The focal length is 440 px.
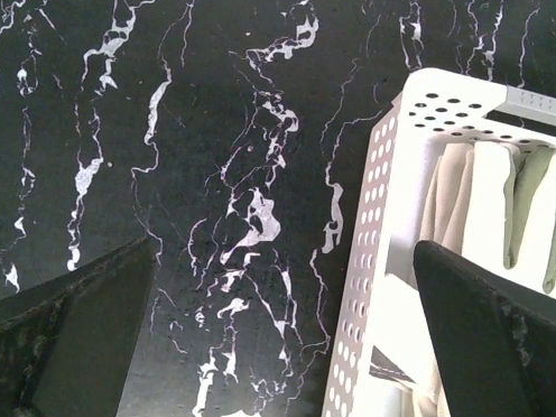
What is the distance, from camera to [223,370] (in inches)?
12.04

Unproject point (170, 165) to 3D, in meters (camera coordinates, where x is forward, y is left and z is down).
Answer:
(0.313, 0.076, -0.031)

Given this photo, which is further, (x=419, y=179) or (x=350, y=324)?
(x=419, y=179)

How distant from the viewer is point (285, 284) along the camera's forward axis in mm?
317

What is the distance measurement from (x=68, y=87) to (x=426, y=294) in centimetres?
28.2

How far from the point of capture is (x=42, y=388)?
8.5 cm

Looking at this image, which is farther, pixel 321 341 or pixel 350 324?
pixel 321 341

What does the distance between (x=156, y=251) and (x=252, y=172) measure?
8.8 cm

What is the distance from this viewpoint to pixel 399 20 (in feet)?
1.142

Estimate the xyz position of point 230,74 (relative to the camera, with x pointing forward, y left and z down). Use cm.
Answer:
(32.5, 3.5, -10.0)

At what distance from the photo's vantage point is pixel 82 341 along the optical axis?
0.100 meters

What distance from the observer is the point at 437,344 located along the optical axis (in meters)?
0.127

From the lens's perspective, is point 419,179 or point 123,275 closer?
point 123,275

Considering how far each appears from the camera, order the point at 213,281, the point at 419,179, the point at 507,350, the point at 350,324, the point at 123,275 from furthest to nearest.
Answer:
1. the point at 419,179
2. the point at 213,281
3. the point at 350,324
4. the point at 123,275
5. the point at 507,350

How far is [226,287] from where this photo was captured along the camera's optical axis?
31.1 centimetres

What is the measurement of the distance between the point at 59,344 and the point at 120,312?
32mm

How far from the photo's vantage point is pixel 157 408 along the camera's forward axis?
298mm

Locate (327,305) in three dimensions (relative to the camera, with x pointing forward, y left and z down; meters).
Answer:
(0.319, -0.036, 0.070)

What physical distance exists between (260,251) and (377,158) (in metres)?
0.105

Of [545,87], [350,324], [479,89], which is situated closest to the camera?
[479,89]

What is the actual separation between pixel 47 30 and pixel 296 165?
203 millimetres

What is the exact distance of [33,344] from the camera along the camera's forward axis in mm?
81

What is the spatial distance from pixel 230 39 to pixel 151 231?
0.153 metres
